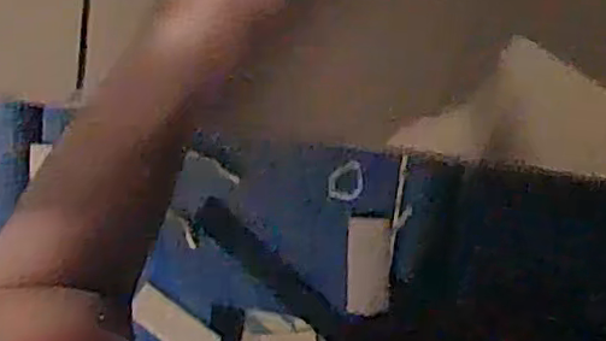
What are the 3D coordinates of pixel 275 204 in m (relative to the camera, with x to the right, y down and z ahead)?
(-0.022, 0.029, 0.624)

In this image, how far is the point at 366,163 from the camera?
59.6 cm

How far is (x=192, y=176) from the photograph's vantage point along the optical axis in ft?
2.061

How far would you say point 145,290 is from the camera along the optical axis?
2.132 ft

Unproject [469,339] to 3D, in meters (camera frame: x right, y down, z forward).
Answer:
(0.136, 0.138, 0.576)

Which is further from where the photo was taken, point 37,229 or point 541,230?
point 541,230

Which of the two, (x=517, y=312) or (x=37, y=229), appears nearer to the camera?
(x=37, y=229)

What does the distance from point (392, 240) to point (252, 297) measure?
0.446 feet

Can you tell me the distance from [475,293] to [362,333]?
0.337 ft

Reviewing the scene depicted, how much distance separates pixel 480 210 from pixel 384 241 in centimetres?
8.5

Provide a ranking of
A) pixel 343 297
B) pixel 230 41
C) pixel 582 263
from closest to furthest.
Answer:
pixel 230 41
pixel 582 263
pixel 343 297

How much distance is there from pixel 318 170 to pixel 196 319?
177mm

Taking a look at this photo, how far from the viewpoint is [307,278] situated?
0.621 m

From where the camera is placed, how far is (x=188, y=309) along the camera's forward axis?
2.153 ft

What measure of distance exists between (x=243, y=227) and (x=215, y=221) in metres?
0.026

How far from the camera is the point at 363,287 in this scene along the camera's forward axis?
1.993 feet

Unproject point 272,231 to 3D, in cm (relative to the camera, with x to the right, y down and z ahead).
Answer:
(-2.4, 5.3, 62.8)

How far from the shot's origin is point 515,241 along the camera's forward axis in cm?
56.8

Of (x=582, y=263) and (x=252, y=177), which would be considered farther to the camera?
(x=252, y=177)

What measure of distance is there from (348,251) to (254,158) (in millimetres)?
112

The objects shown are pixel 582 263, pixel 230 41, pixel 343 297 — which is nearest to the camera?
pixel 230 41

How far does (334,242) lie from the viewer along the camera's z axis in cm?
61.2

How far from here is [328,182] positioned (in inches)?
23.87
